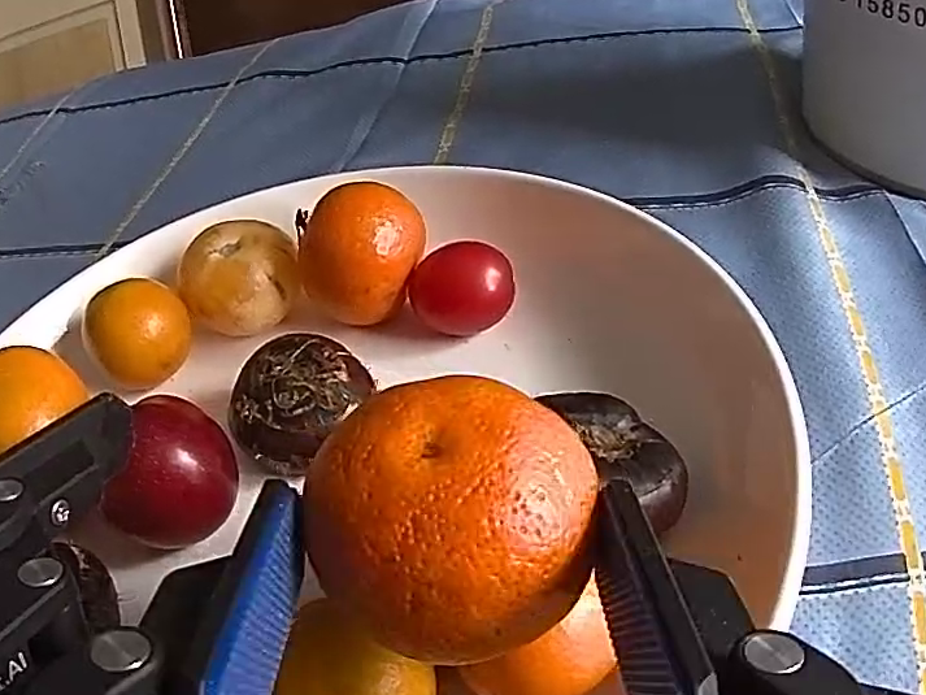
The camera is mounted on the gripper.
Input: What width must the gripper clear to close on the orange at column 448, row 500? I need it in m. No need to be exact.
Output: Around 0.04 m
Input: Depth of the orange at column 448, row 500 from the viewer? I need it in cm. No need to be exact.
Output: Around 11 cm
